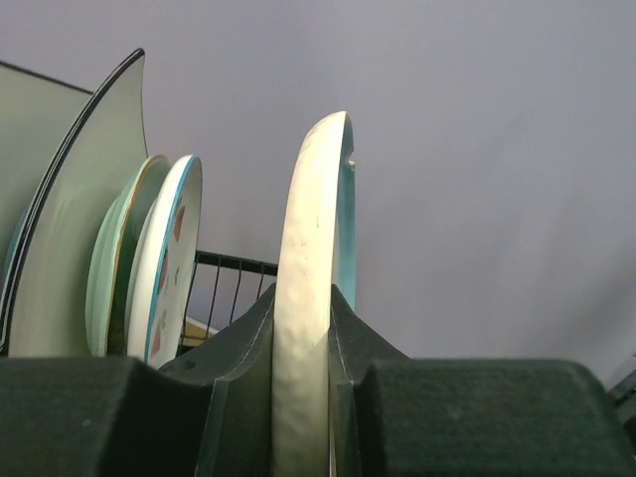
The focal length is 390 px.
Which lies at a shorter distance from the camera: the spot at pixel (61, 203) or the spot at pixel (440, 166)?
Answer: spot at pixel (61, 203)
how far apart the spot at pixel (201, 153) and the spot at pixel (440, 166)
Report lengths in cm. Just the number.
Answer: 33.0
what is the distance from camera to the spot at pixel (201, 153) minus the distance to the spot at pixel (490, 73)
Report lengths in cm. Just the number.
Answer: 13.1
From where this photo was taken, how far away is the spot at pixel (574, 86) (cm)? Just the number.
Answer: 41.3
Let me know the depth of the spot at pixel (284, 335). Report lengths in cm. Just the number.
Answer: 10.5
